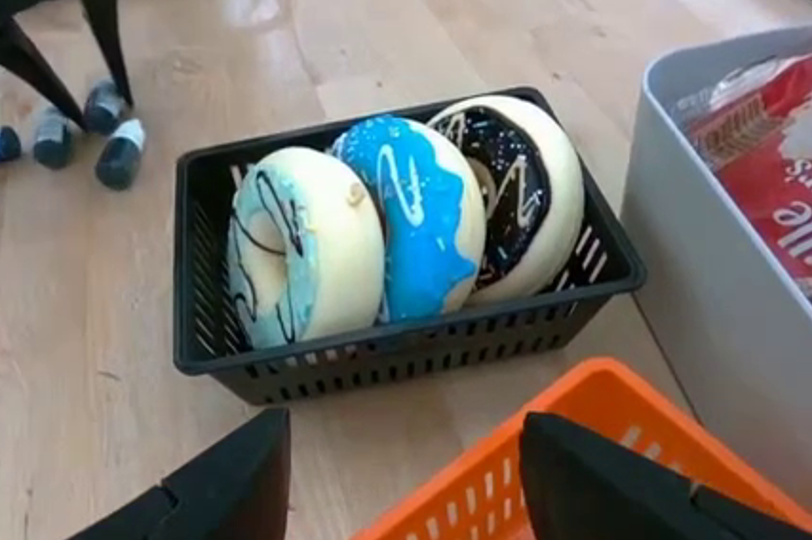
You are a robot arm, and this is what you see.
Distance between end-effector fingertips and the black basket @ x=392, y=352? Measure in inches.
4 inches

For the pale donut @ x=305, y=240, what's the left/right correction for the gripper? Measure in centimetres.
left 2 centimetres

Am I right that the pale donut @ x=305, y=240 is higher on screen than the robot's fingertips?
yes

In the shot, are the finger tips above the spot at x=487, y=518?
yes

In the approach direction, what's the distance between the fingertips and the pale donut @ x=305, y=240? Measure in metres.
0.10 metres

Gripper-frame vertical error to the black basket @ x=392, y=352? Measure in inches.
down 1 inch

